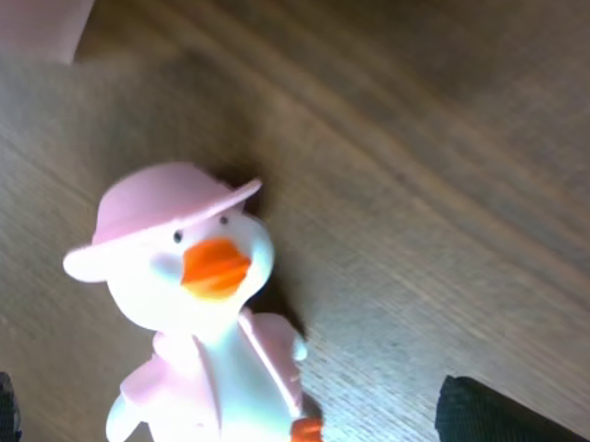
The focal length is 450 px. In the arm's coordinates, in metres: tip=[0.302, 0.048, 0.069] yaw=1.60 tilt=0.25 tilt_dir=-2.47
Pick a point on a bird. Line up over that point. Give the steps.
Bird: pixel (179, 253)
Going straight down, the gripper lands at: (258, 304)
Offset right in the picture ~ -0.020 m
Offset up in the picture ~ 0.021 m
Picture right, in the arm's axes = (cos(yaw), sin(yaw)) = (cos(1.60), sin(1.60)) = (-0.029, 1.000)
Picture up, in the arm's axes = (-sin(yaw), cos(yaw)) = (-1.000, -0.029)
Move = offset right * picture right + offset up * picture up = -0.020 * (-0.029, 1.000) + 0.021 * (-1.000, -0.029) = (-0.020, -0.021) m
Goal = tip + move = (0.302, 0.048) + (-0.020, -0.021) = (0.282, 0.027) m
Distance to move = sqrt((-0.020)**2 + (-0.021)**2) = 0.029 m
Lined up before moving (within 0.02 m)? 0.029 >= 0.02, so no
